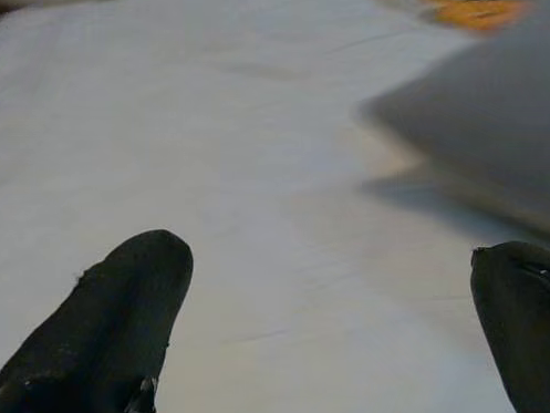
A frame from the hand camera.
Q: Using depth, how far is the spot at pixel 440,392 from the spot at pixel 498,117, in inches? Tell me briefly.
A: 6.6in
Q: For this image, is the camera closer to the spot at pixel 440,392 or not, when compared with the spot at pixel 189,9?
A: yes
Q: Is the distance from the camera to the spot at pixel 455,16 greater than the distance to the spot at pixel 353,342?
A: yes
